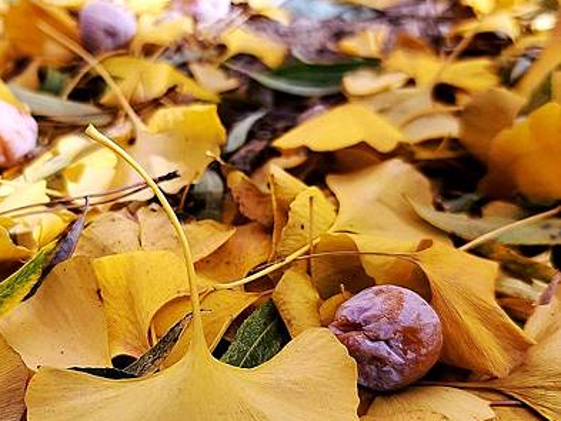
nearest pick (the ginkgo leaf stem at (172, 220), the green leaf at (309, 76)): the ginkgo leaf stem
the shriveled ginkgo nut at (388, 336) aperture needed: 2.3cm
